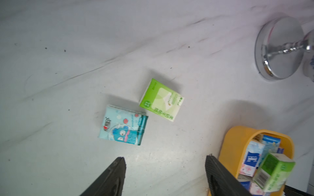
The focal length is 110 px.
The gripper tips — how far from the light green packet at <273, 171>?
28.4 centimeters.
